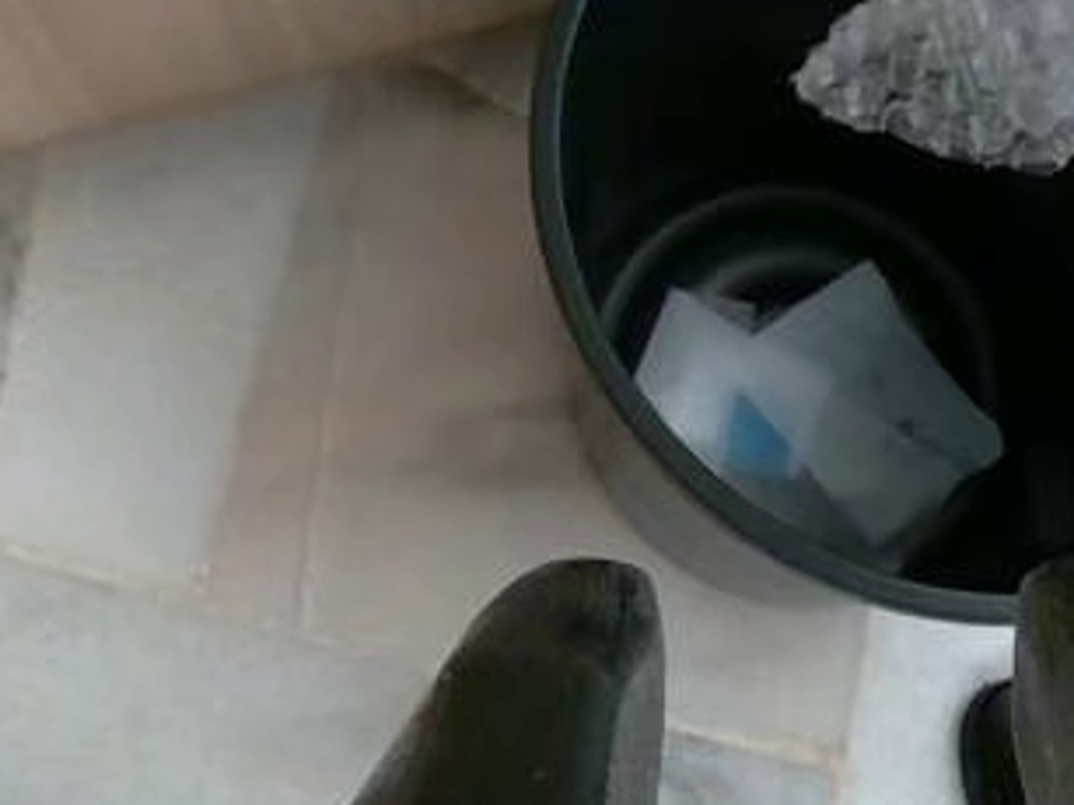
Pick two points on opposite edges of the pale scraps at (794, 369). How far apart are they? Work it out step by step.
Physical size ≈ 16.2 cm
Edge pixels: (705, 289), (946, 507)
Size in pixels = √((946 − 705)² + (507 − 289)²) = 325 px
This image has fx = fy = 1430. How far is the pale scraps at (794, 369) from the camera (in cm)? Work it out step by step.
Depth = focal length × physical size / size in pixels = 1430 × 16.2 / 325 = 71.3 cm
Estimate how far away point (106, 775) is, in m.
0.641
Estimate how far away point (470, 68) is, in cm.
71.8
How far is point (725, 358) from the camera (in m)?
0.704
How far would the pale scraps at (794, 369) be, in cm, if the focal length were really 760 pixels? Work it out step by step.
Depth = focal length × physical size / size in pixels = 760 × 16.2 / 325 = 37.9 cm
